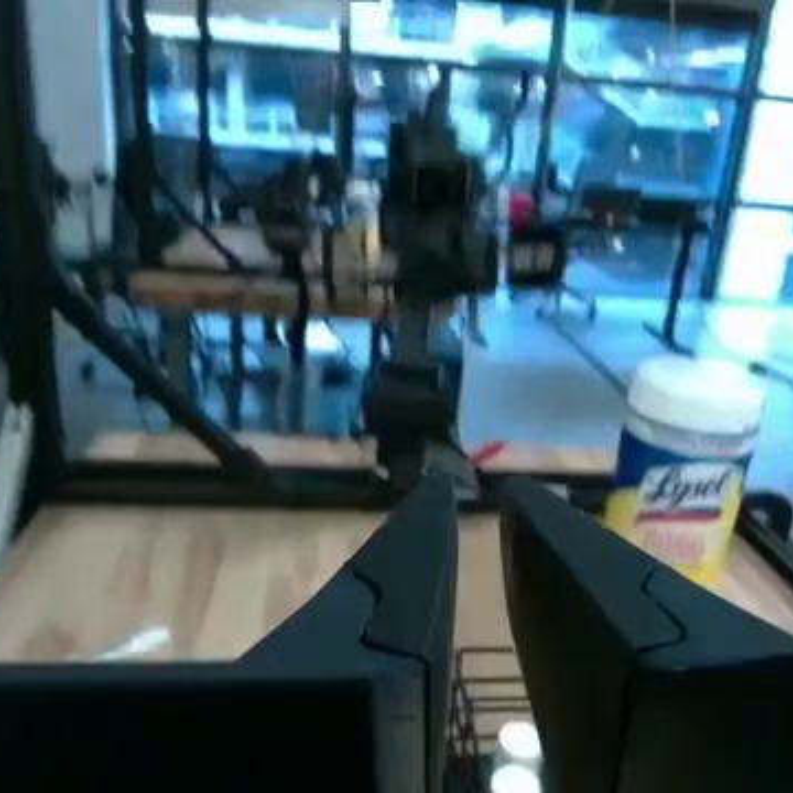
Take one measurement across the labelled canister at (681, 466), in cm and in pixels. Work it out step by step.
Real size ≈ 9.4 cm
Edge pixels: (620, 451), (740, 481)
Apparent size = sqrt((740 - 620)^2 + (481 - 451)^2) = 124 px
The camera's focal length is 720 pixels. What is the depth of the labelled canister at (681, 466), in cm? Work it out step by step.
Depth = focal length * real size / apparent size = 720 * 9.4 / 124 = 54.6 cm
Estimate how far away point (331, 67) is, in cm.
412.8
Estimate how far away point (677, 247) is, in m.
4.587
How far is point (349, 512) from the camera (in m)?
0.741
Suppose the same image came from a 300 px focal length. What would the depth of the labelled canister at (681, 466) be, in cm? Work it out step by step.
Depth = focal length * real size / apparent size = 300 * 9.4 / 124 = 22.7 cm
